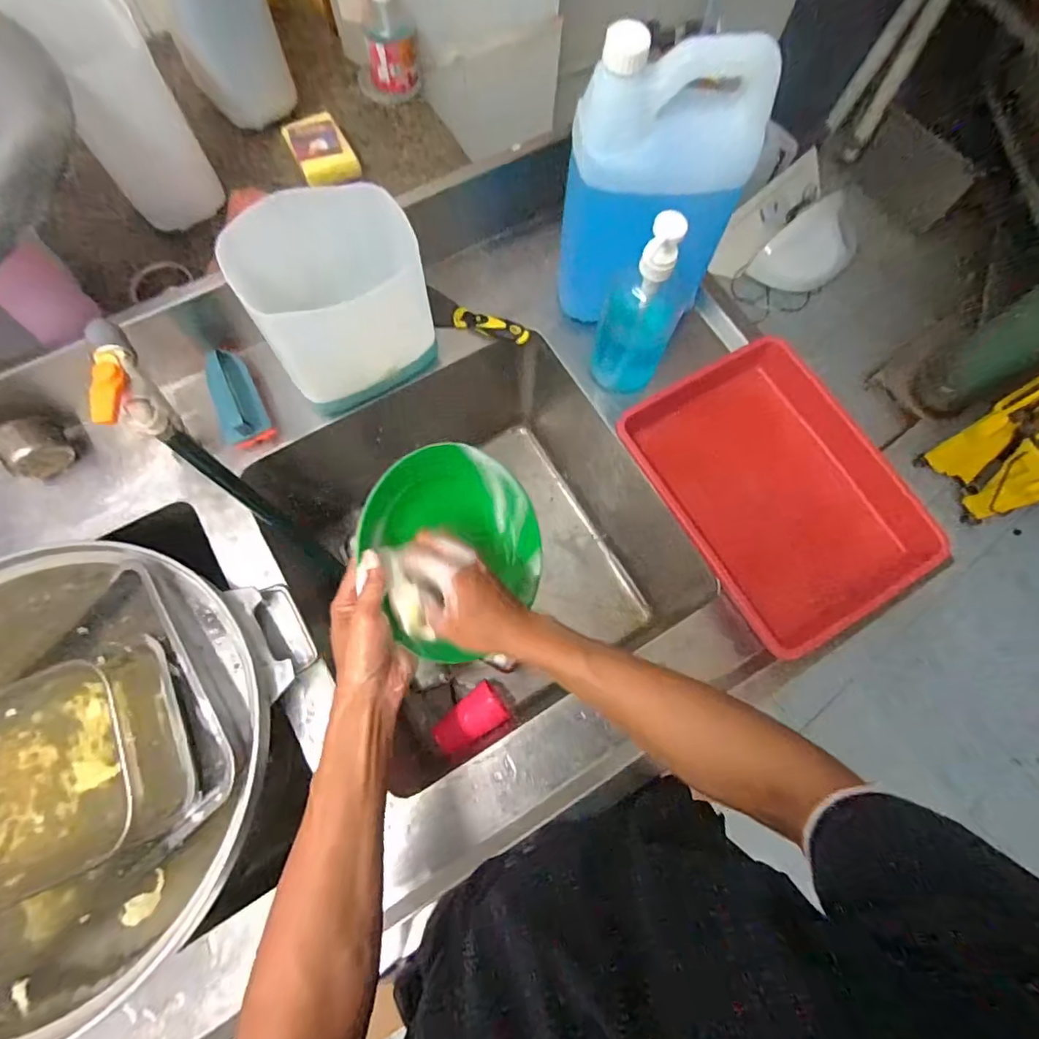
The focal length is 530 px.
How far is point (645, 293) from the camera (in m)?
0.590
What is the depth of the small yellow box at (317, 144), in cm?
77.7
